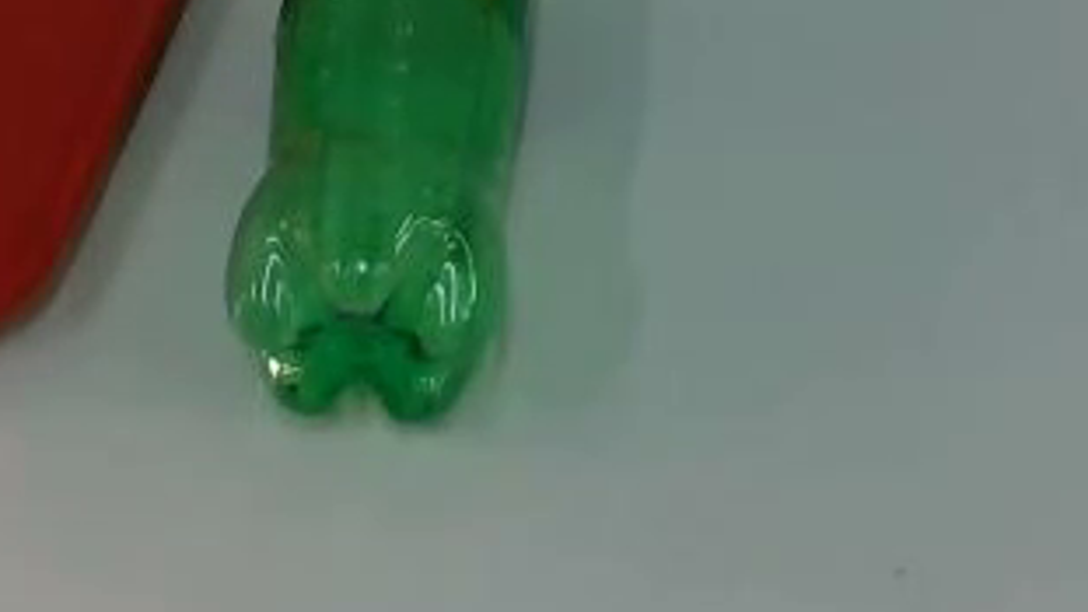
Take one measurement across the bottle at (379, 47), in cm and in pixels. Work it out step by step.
Actual size ≈ 5.8 cm
Edges: (281, 38), (521, 60)
Apparent size = √((521 − 281)² + (60 − 38)²) = 241 px
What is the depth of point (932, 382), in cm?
49.5
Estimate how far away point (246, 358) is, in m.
0.502
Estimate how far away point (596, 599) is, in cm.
45.8
